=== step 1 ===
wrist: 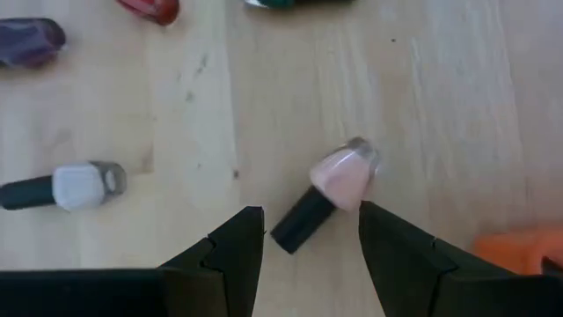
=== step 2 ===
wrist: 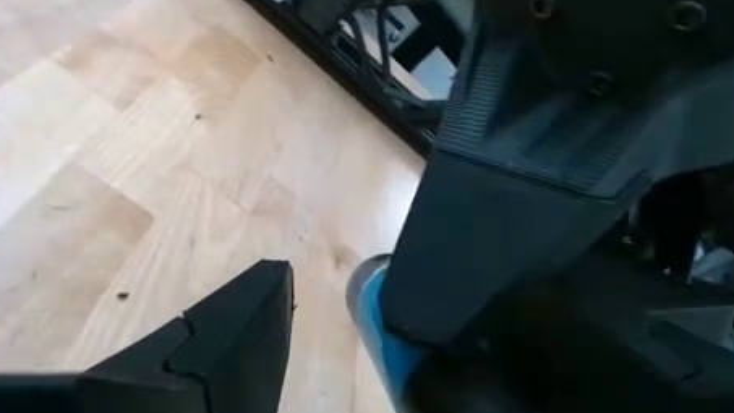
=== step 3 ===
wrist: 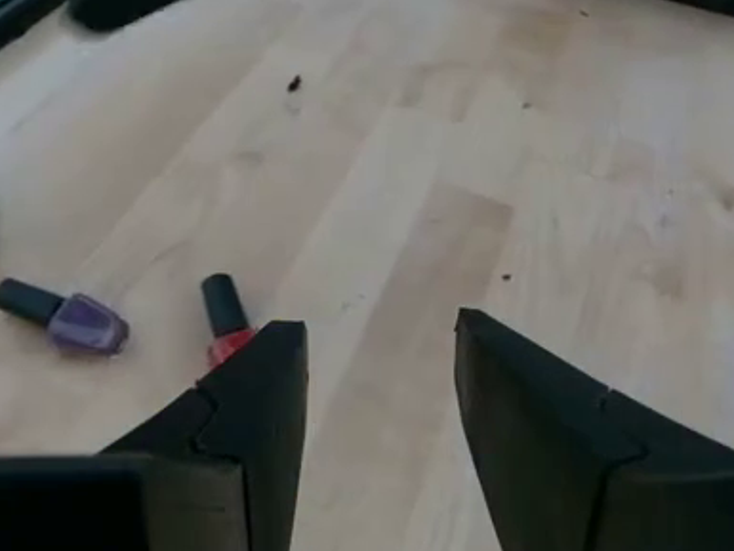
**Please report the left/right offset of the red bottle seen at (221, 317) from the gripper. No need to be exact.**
left: 55 mm

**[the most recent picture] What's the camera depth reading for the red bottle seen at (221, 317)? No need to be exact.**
around 272 mm

